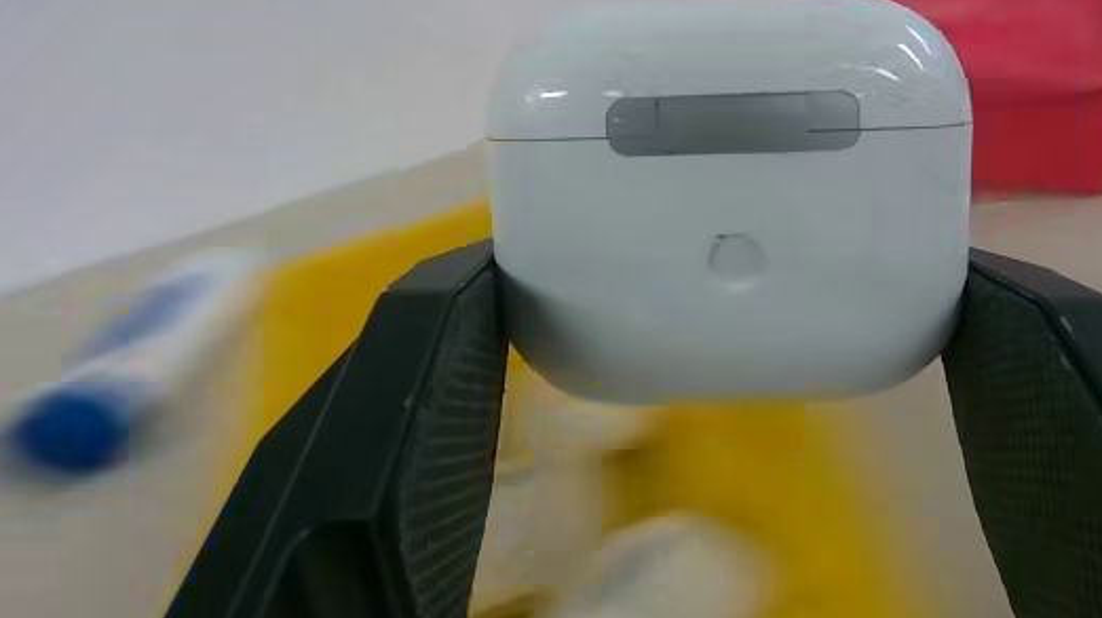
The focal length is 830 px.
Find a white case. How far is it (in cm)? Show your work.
Location: (729, 195)
Opposite edges: (493, 206), (969, 190)
Apparent size = √((969 - 493)² + (206 - 190)²) = 476 px
Real size ≈ 5.1 cm
Distance = focal length × real size / apparent size = 830 × 5.1 / 476 = 8.9 cm
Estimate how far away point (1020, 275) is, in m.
0.085
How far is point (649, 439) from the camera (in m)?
0.251
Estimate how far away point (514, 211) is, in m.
0.089
